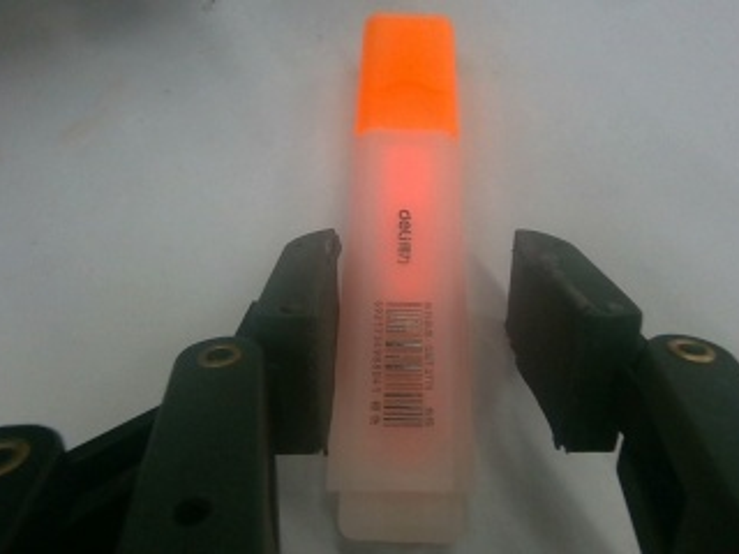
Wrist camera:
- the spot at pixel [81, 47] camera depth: 14.7 centimetres
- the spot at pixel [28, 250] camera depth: 11.7 centimetres
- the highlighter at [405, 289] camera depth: 9.4 centimetres
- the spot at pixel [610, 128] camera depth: 13.0 centimetres
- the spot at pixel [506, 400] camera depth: 9.9 centimetres
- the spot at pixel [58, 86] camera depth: 14.0 centimetres
